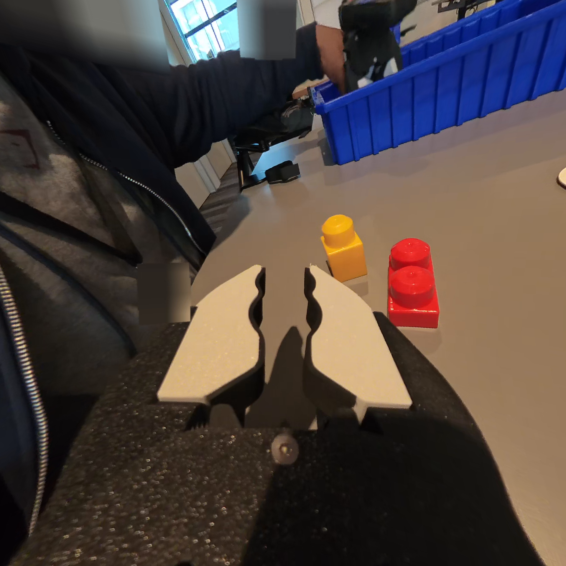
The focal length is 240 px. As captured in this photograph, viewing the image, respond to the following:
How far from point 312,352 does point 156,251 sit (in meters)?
0.285

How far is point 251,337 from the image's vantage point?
0.268ft

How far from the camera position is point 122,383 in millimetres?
66

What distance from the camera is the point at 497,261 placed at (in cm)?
19.0

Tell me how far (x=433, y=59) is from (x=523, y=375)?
404 millimetres

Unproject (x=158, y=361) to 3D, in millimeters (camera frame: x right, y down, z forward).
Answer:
(-38, 24, 72)

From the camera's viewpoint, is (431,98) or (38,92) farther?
(431,98)

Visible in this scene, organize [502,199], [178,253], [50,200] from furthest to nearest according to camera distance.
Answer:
1. [178,253]
2. [502,199]
3. [50,200]

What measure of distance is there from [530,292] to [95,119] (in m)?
0.443

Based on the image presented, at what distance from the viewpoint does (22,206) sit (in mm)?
187

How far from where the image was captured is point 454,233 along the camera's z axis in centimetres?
22.8

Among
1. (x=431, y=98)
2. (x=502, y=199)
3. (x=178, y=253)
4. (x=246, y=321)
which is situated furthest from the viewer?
(x=431, y=98)

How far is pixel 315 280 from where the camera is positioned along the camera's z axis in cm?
11.4

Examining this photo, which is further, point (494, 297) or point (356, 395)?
point (494, 297)

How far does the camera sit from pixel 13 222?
184 millimetres

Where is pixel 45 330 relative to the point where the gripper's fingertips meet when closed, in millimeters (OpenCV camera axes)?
(-189, 46, 44)

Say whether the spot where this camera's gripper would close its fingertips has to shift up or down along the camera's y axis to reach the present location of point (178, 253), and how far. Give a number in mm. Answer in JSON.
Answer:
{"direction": "up", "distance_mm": 33}

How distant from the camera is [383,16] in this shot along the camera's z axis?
0.305 metres

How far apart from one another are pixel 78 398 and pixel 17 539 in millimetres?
84

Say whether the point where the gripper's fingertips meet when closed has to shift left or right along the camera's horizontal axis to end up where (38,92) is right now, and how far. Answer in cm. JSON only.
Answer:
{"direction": "left", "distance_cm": 23.5}

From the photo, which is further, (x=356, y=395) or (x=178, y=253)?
(x=178, y=253)

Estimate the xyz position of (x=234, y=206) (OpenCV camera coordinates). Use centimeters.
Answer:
(-9.9, -15.5, 48.2)

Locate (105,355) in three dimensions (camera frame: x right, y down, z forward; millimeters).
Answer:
(-168, 68, 225)

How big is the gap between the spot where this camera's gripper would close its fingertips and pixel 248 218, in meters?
0.299

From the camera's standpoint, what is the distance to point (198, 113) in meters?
0.414

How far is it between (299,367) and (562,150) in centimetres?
36.2

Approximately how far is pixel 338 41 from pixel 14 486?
0.645 m
